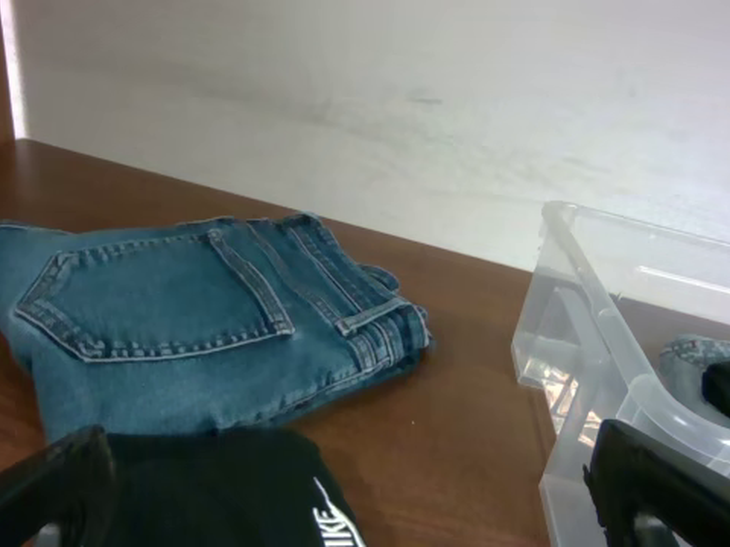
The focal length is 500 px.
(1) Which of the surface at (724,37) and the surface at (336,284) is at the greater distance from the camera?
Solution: the surface at (724,37)
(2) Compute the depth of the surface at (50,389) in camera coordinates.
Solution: 0.248 m
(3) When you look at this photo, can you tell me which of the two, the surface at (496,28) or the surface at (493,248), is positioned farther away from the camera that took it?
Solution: the surface at (493,248)
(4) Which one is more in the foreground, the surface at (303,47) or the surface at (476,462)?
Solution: the surface at (476,462)
